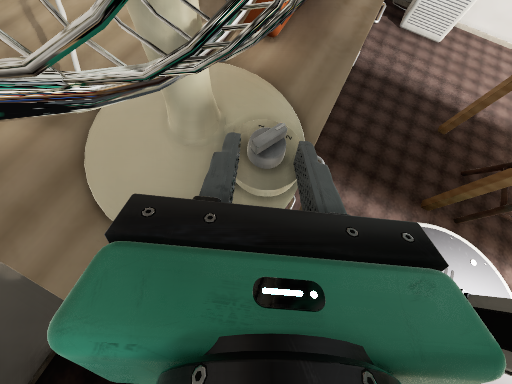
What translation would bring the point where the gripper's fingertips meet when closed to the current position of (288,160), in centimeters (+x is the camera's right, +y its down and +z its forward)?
(1.8, 0.6, 2.1)

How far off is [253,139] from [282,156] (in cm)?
2.9

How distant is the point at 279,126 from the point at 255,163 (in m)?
0.035

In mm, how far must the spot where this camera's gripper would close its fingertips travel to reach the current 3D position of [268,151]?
5

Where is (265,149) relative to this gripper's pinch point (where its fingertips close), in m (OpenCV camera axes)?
(-0.002, 0.000, 0.005)

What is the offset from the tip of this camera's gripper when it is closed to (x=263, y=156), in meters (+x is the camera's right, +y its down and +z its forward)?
(-0.003, 0.005, 0.003)

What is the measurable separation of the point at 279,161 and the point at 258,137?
0.094ft

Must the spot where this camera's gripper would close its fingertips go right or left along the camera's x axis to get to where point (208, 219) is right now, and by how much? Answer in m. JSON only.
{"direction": "left", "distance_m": 0.025}

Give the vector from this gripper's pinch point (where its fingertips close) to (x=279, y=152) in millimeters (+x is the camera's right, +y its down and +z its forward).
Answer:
(9, 2, 5)

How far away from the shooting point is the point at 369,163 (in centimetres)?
117.6

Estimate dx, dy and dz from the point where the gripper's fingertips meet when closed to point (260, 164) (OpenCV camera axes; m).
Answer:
(-0.006, 0.011, 0.011)

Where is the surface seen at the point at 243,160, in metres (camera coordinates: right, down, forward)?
(-0.010, -0.026, 0.178)

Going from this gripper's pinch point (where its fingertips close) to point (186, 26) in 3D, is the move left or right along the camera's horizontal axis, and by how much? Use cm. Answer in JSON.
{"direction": "left", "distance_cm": 4.2}

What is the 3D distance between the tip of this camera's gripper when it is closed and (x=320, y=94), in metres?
0.147

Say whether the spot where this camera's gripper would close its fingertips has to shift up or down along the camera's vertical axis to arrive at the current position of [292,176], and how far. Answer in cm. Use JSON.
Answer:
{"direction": "down", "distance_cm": 2.0}

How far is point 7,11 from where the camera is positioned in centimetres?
26.1

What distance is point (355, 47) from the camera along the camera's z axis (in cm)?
29.3

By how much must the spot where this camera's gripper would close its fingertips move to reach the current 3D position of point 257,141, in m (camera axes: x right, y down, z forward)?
(-0.008, -0.004, -0.006)

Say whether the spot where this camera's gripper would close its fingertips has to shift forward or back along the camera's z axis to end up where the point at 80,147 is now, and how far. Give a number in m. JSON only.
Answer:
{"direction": "forward", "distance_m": 0.048}

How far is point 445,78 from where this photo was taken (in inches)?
57.50
